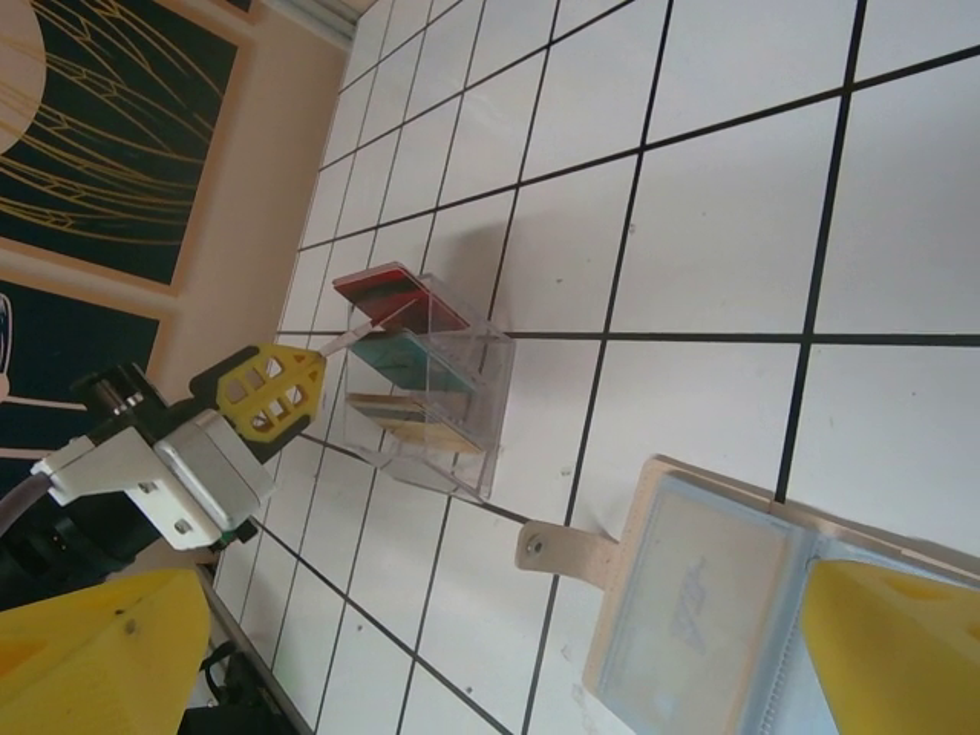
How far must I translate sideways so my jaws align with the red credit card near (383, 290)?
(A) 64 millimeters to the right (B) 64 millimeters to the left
(B) 64 millimeters to the left
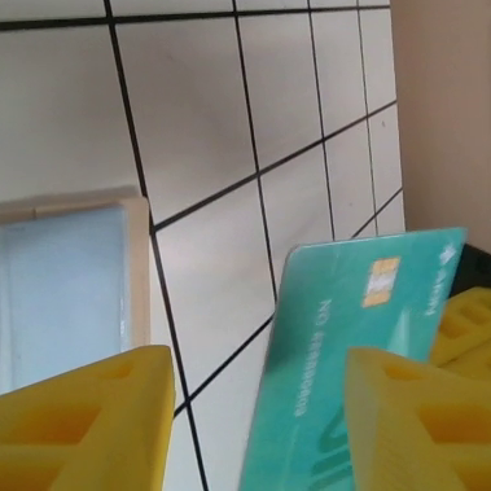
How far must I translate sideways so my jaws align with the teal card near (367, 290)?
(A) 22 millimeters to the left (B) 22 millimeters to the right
(B) 22 millimeters to the right
